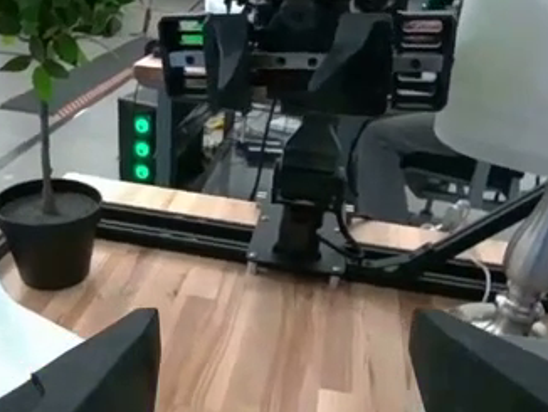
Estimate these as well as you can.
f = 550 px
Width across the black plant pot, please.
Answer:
9.9 cm
